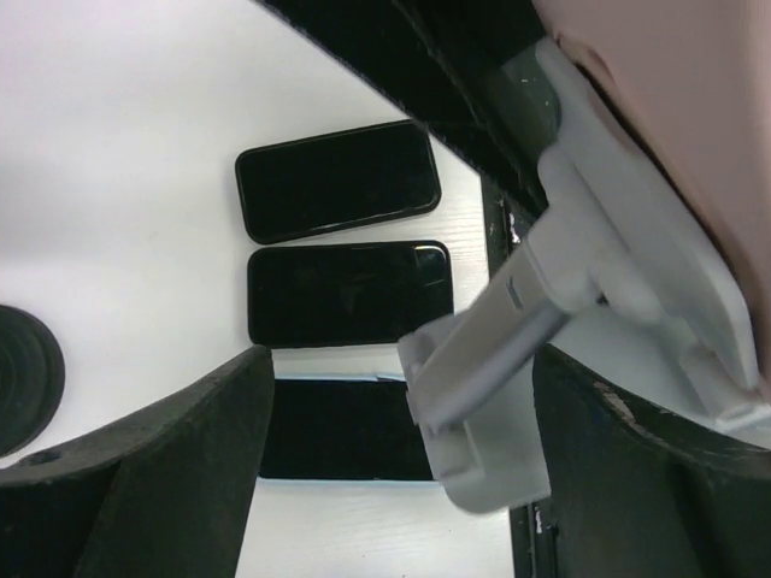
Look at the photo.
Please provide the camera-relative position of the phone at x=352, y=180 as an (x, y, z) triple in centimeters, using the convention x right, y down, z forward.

-4.3, -8.5, 39.8

